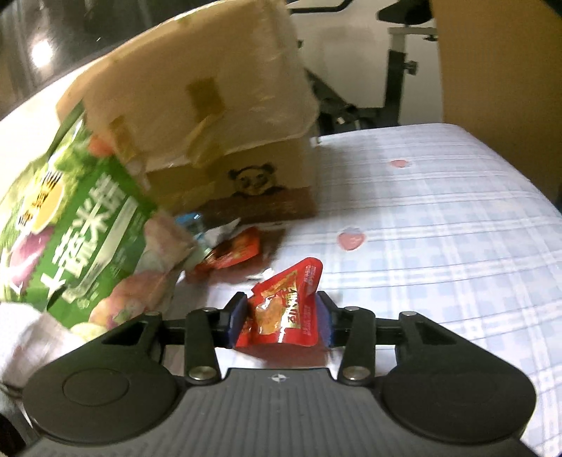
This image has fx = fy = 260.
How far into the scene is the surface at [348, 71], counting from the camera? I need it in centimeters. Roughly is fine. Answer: Approx. 113 centimeters.
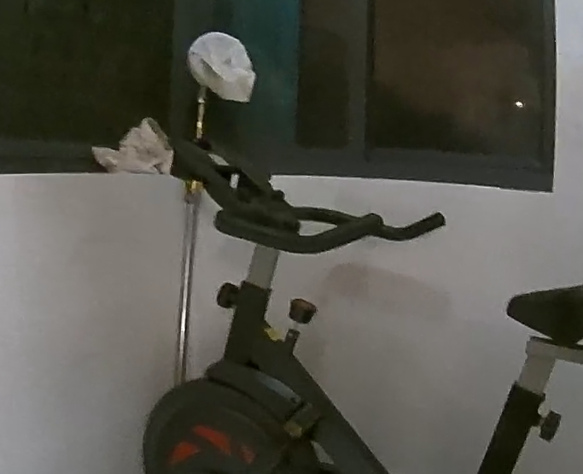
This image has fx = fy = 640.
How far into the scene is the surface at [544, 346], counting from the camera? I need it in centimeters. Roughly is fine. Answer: Approx. 101 centimeters.
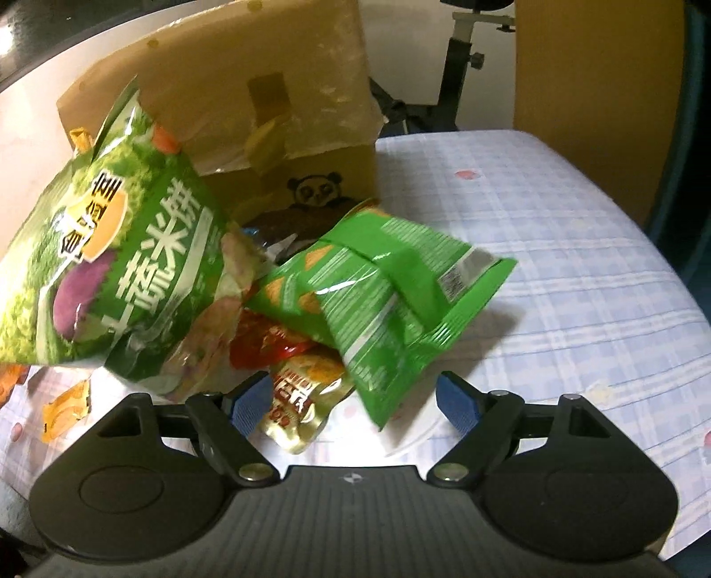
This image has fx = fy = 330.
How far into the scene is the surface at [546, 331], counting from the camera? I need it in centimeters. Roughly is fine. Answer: Approx. 21 centimeters.
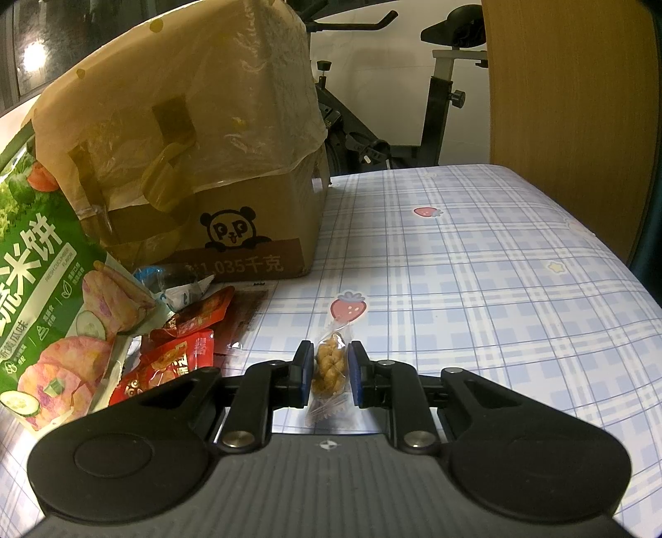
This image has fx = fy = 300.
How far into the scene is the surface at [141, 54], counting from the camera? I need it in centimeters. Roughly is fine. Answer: Approx. 14 centimeters.
